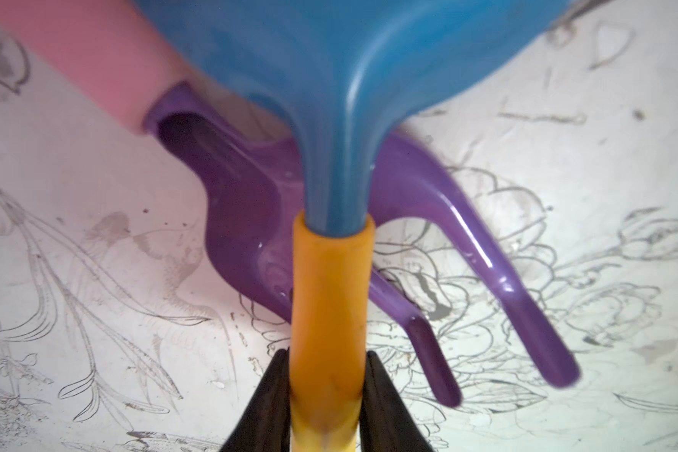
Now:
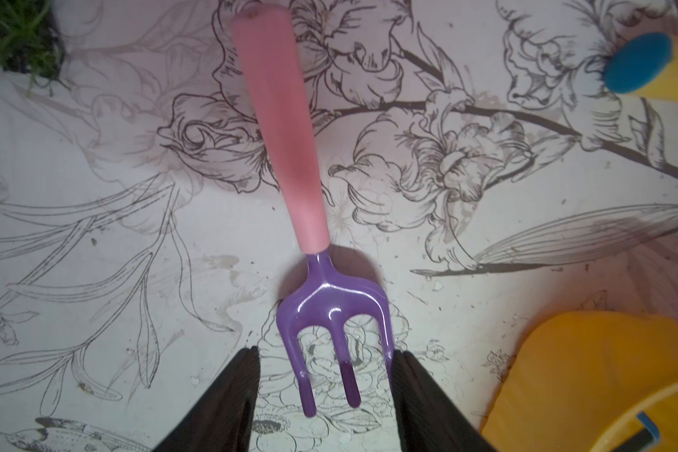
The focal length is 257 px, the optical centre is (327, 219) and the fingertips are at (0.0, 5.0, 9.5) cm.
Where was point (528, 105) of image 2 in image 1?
out of view
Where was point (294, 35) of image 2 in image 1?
out of view
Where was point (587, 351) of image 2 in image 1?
out of view
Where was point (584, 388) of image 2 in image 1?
out of view
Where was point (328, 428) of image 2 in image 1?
[441, 411]
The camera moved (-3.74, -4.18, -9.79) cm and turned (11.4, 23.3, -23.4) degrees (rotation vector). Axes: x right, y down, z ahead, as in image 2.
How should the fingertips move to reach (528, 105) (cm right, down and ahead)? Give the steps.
In image 1: out of view, so can't triangulate
Estimated depth ≈ 14.1 cm
Right of the camera ≈ 11.1 cm
Down from the camera ≈ -5.9 cm
Offset = (right, down, depth) - fingertips = (11.1, -5.9, 14.1) - (0.0, 5.0, 9.5) = (11.1, -10.9, 4.6) cm
Would the fingertips close on that exact spot? no
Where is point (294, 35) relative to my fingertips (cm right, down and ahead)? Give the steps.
In image 1: out of view, so can't triangulate
Estimated depth ≈ 10.8 cm
Right of the camera ≈ -1.4 cm
Down from the camera ≈ -7.2 cm
Offset = (right, down, depth) - fingertips = (-1.4, -7.2, 10.8) - (0.0, 5.0, 9.5) = (-1.4, -12.2, 1.3) cm
Would the fingertips close on that exact spot? no
